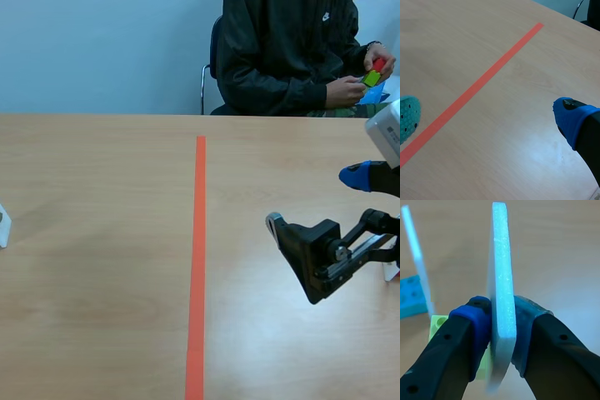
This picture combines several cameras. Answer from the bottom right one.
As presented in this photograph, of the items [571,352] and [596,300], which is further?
[596,300]

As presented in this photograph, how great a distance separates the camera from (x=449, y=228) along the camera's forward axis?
30.1cm

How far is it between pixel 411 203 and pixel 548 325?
0.916 feet

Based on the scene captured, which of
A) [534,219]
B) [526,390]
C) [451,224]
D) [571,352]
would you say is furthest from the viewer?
[534,219]

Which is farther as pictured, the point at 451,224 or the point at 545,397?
the point at 451,224

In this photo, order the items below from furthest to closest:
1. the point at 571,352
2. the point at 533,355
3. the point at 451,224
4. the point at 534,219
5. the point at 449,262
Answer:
the point at 534,219 → the point at 451,224 → the point at 449,262 → the point at 533,355 → the point at 571,352

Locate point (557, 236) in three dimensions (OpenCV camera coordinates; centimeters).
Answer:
(6.7, -7.4, 32.0)

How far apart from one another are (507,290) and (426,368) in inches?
1.67

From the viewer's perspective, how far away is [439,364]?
0.074 meters

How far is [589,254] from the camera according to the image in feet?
1.026

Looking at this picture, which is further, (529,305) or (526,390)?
(526,390)

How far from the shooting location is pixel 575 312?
26.8 cm

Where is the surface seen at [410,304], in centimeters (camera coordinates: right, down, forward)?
(-7.7, 0.4, 22.6)

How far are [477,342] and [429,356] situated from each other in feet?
0.096

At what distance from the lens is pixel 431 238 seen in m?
0.290

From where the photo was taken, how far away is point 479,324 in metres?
0.103

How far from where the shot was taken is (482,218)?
0.318 meters

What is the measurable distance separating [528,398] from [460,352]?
0.148 m

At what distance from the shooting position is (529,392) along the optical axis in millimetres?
220

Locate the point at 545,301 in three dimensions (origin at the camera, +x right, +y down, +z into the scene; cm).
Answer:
(4.5, 0.2, 27.0)

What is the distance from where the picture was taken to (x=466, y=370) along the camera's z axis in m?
0.101

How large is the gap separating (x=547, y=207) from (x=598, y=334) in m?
0.177

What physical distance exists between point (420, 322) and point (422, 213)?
0.143 m
